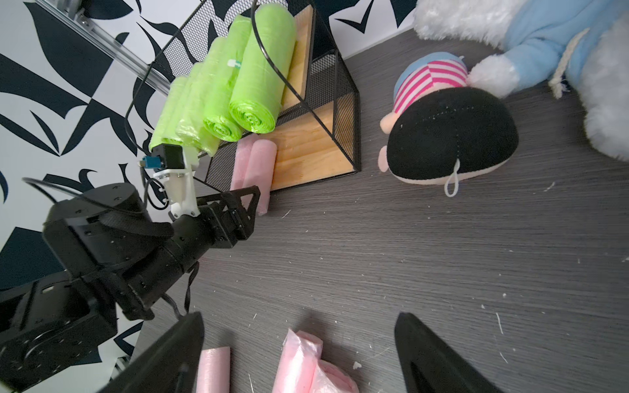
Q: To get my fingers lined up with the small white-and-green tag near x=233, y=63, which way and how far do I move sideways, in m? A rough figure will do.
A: 0.08 meters to the left
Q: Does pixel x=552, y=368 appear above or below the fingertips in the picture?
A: below
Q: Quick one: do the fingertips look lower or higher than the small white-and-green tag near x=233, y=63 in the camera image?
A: lower
